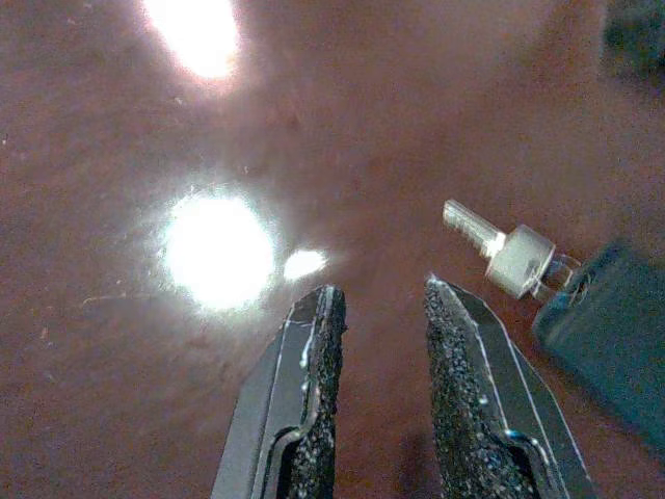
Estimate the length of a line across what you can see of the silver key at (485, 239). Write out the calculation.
True size ≈ 4.9 cm
Edges: (444, 214), (543, 275)
Apparent size = sqrt((543 - 444)^2 + (275 - 214)^2) = 116 px
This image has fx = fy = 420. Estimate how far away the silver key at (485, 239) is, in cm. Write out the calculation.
Distance from the camera = focal length * true size / apparent size = 420 * 4.9 / 116 = 17.7 cm
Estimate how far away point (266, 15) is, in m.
0.263
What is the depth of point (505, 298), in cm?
17.3
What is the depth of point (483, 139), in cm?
20.8
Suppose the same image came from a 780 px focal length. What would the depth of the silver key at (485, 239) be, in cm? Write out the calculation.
Distance from the camera = focal length * true size / apparent size = 780 * 4.9 / 116 = 32.9 cm
